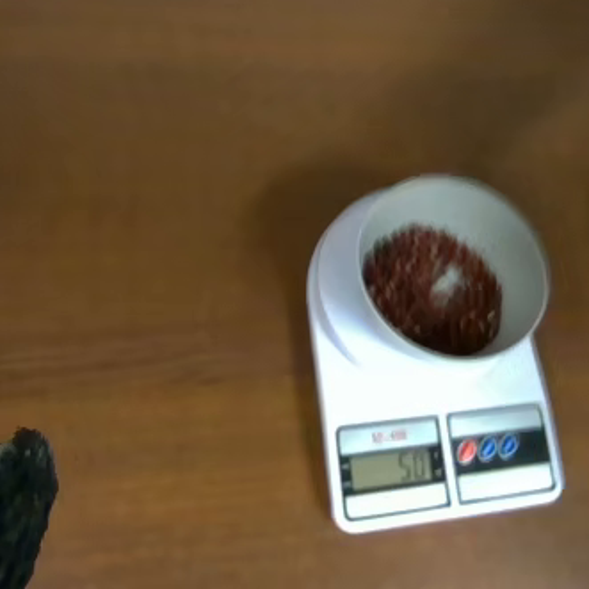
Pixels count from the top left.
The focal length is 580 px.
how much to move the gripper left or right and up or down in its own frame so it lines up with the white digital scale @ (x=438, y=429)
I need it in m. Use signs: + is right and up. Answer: +0.066, -0.182
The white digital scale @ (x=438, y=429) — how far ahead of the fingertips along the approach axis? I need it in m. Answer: 0.216
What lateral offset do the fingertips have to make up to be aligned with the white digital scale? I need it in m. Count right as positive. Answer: +0.066
